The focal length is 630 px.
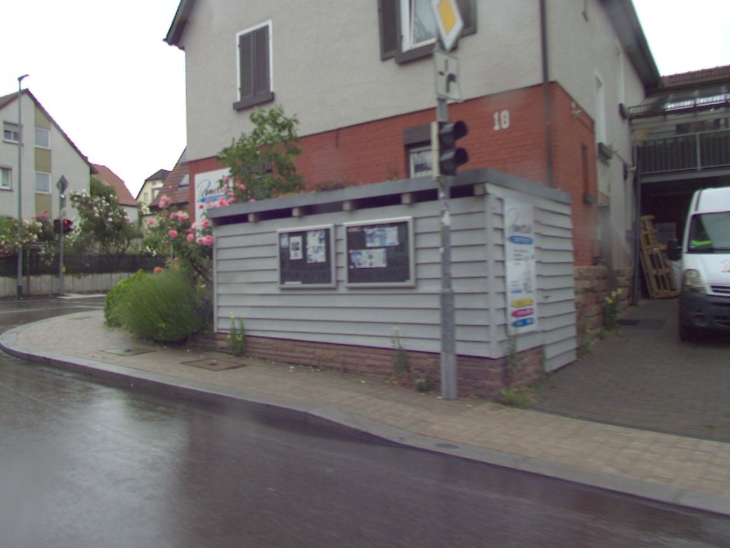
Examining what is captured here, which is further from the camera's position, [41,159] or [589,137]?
[41,159]

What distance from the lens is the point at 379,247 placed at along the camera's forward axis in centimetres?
779

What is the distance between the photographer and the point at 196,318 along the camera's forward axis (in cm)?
997

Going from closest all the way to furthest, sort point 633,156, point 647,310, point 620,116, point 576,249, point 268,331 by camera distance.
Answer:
1. point 268,331
2. point 576,249
3. point 647,310
4. point 620,116
5. point 633,156

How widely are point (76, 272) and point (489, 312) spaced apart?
2291 cm

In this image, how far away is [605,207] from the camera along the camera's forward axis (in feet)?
39.1

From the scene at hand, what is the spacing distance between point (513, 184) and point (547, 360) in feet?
7.64

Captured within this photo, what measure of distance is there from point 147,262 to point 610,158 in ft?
71.2

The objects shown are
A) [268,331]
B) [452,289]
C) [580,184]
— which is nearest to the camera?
[452,289]

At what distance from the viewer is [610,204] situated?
11979 millimetres

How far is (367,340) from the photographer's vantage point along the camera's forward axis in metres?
7.82

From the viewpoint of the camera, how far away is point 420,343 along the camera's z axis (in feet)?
24.3

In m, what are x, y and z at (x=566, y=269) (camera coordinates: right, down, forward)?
(2.74, -0.07, 9.10)

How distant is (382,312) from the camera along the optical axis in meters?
7.73

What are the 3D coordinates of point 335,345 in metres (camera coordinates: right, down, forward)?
(-0.39, 0.88, 8.11)

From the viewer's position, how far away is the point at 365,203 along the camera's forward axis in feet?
26.6

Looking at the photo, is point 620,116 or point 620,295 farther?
point 620,116

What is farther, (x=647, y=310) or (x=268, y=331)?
(x=647, y=310)

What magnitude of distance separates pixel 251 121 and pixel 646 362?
338 inches

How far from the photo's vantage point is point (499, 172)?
278 inches

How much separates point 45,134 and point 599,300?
117ft

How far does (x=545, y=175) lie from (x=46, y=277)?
21.2m

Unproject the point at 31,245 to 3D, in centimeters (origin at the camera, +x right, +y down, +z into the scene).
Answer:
(-1284, -104, 2321)
